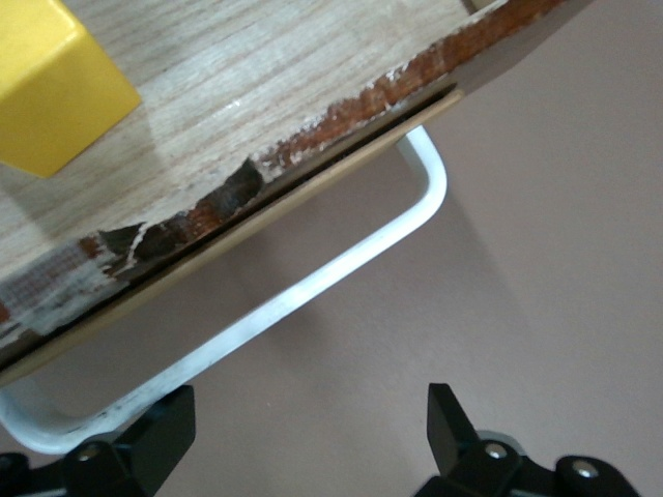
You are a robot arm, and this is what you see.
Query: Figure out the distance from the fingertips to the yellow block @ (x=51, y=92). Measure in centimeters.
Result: Approximately 15.0 cm.
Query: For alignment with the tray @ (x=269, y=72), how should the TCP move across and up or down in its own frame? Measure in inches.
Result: 0.8 in left, 5.7 in up.
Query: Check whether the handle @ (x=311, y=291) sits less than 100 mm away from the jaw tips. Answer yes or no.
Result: Yes.
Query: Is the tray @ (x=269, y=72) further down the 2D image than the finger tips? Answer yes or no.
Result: No.
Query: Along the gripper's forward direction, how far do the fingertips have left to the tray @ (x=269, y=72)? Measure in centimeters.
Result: Approximately 3.7 cm.
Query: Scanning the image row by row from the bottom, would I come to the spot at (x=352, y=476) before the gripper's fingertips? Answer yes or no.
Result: Yes.
